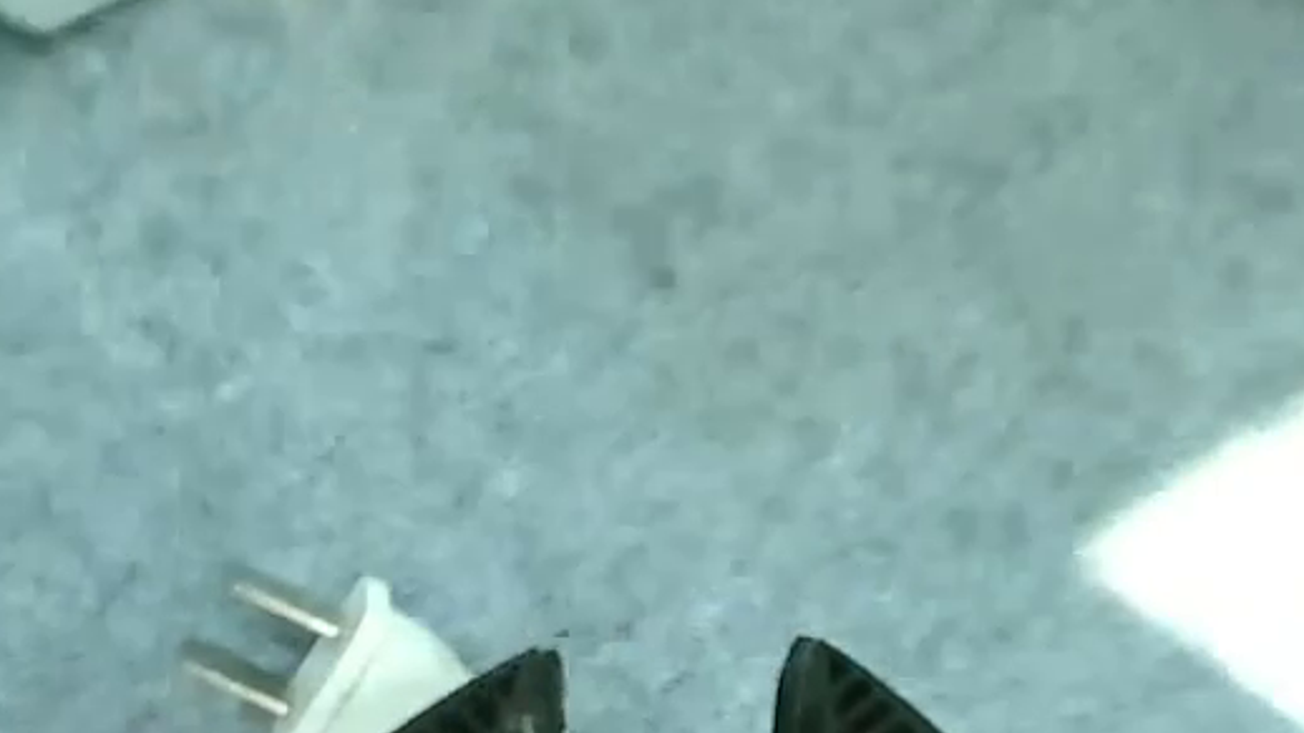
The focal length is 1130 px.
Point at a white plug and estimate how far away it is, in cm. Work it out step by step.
Location: (376, 668)
Opposite edges: (265, 710), (390, 596)
Size in pixels = √((390 − 265)² + (710 − 596)²) = 169 px
True size ≈ 2.3 cm
Distance from the camera = focal length × true size ÷ size in pixels = 1130 × 2.3 ÷ 169 = 15.4 cm
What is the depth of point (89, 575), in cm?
14.6
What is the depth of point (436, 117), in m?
0.14
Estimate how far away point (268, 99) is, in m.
0.14
